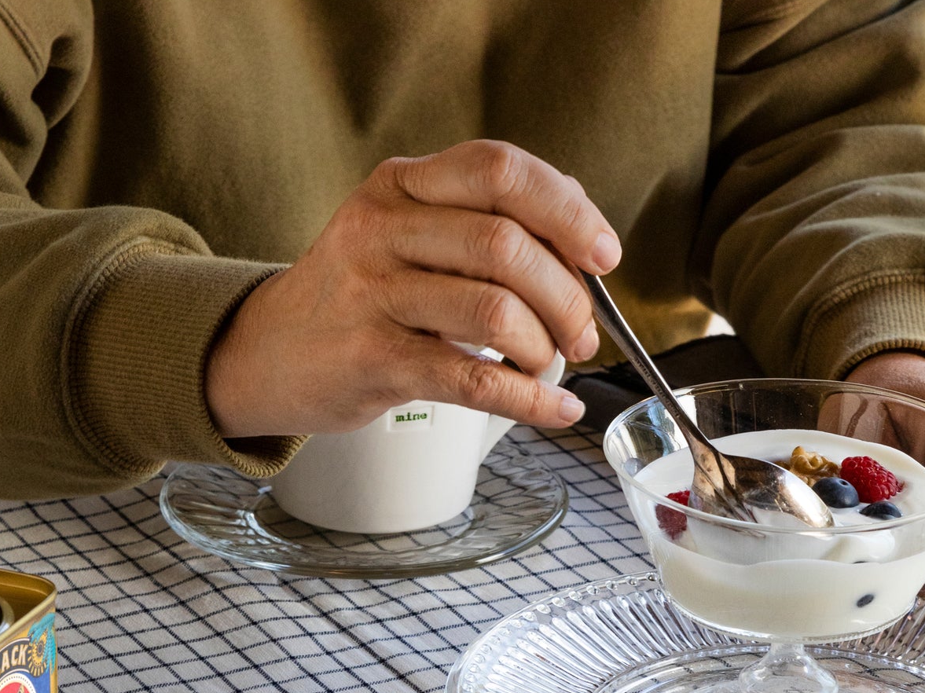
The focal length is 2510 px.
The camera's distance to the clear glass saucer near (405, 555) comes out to 88 centimeters.
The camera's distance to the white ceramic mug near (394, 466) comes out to 87 centimeters.
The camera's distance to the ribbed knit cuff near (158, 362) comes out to 78 centimeters.
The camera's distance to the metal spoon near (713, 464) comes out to 80 centimeters.
